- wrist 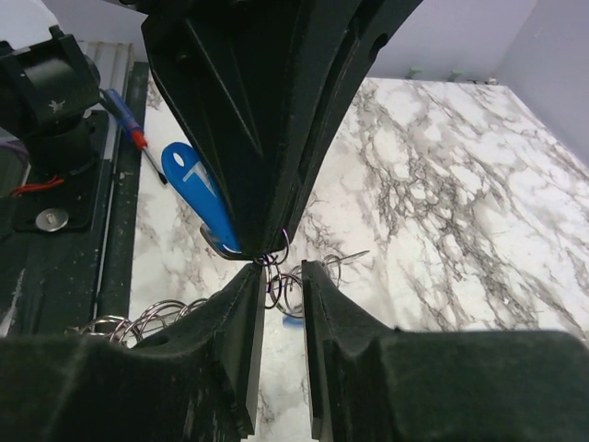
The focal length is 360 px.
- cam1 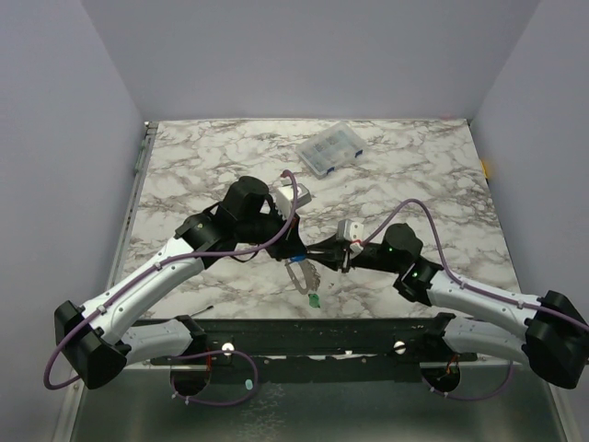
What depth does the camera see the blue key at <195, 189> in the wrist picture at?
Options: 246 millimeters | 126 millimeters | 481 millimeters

126 millimeters

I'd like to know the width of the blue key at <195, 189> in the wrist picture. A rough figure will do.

11 millimeters

